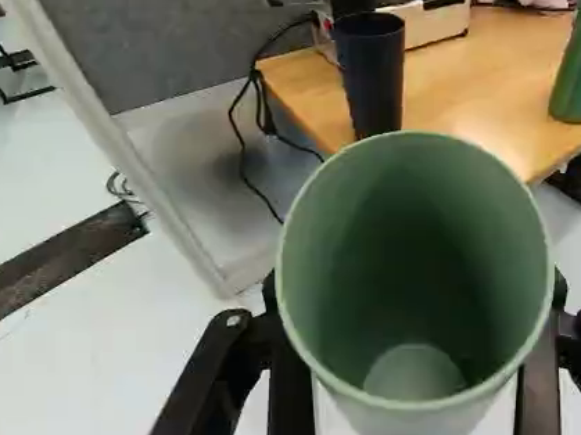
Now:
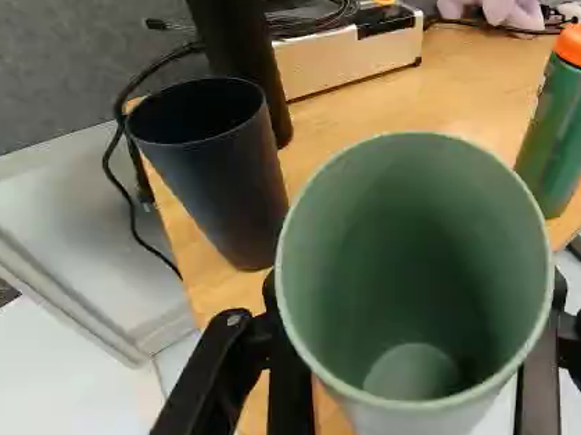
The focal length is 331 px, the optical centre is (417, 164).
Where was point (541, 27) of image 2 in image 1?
[565, 4]
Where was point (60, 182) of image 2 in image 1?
[190, 129]
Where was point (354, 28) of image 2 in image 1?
[420, 2]
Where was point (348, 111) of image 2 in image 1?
[417, 65]
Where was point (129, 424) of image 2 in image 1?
hidden
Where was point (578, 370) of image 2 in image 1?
on the gripper
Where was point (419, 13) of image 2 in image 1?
out of view
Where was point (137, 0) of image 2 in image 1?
out of view
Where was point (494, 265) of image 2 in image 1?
on the gripper
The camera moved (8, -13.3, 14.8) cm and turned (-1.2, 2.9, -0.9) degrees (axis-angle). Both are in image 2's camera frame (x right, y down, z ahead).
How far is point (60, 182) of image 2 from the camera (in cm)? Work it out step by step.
In image 1: (190, 129)
Lens distortion: too large to triangulate
Estimated depth: about 56.3 cm
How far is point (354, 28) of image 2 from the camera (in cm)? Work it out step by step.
In image 1: (420, 2)
Lens distortion: small
Corrected for the turn = (420, 2) rotated by (1.2, -2.9, 0.9) degrees = (406, -7)
Parallax in x = 406 - 354 = 52 px
Pixels from centre = 406 - 417 = -11 px
Depth = (focal length * move right - pixels from centre * move ahead) / parallax = (331 * 8 - (-11) * 14.8) / 52 = (2648 - (-162.8)) / 52 = 2810.8 / 52 = 54.1 cm
